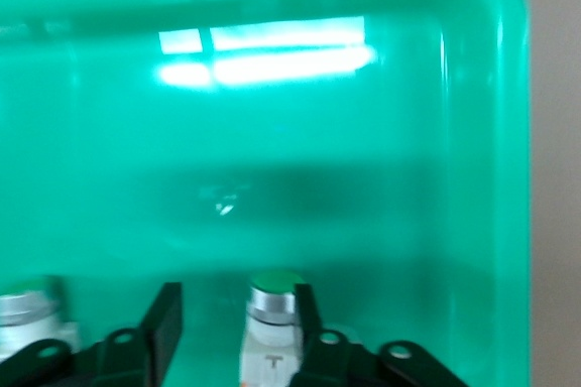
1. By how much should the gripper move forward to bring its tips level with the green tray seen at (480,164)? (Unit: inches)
0.8
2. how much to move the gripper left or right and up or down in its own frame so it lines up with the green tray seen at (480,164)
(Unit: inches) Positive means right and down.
4.4, -2.3
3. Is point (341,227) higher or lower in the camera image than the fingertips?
higher
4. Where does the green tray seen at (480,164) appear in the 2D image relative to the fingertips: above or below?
above
